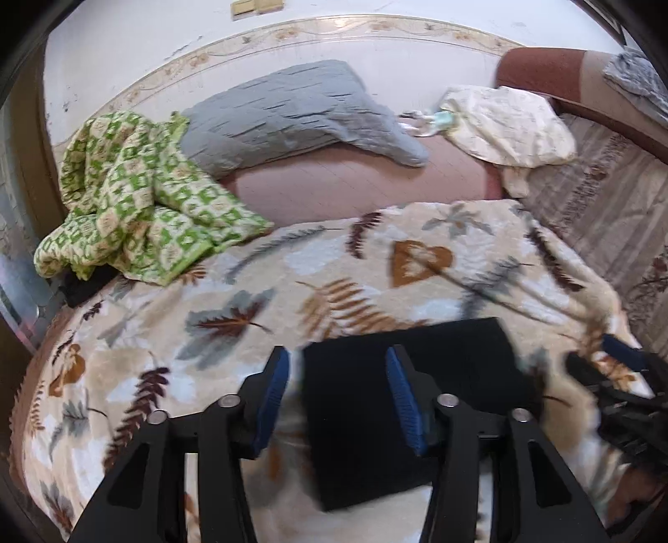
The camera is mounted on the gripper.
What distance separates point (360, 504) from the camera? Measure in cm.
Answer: 15.6 centimetres
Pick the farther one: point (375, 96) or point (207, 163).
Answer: Point (375, 96)
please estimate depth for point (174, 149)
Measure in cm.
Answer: 45.7 centimetres
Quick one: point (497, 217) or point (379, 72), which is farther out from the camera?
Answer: Point (379, 72)
